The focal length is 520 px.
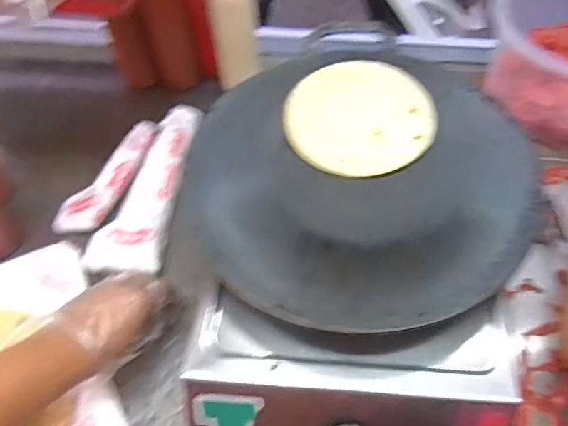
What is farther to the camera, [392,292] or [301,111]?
[301,111]

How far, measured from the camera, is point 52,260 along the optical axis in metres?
0.64

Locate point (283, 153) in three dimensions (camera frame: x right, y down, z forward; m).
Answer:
(0.002, -0.059, 0.526)

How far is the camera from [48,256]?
0.65m

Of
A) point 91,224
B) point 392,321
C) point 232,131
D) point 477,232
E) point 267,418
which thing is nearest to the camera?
point 392,321

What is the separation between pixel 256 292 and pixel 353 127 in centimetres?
21.3

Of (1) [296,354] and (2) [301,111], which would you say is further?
(2) [301,111]

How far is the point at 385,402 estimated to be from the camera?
57.5 cm

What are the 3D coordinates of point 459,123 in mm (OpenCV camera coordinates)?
(182, -92, 520)

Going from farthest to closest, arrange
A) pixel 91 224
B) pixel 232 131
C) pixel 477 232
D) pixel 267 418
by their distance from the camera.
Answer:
1. pixel 91 224
2. pixel 267 418
3. pixel 232 131
4. pixel 477 232

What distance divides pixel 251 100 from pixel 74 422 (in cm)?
36.6

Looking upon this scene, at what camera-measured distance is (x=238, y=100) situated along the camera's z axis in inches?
21.91

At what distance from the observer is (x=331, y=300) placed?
42.0cm

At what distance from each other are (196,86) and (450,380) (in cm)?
61.3

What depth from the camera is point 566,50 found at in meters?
0.69

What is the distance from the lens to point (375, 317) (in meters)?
0.41

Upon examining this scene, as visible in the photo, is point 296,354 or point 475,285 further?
point 296,354

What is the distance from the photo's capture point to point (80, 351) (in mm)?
472

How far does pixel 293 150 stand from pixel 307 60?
128 millimetres

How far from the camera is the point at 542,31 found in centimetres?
67.7

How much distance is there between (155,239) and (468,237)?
355 millimetres

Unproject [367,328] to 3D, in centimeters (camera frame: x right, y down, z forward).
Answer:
(6.7, 9.0, 40.0)

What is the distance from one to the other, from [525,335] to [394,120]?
0.26 metres
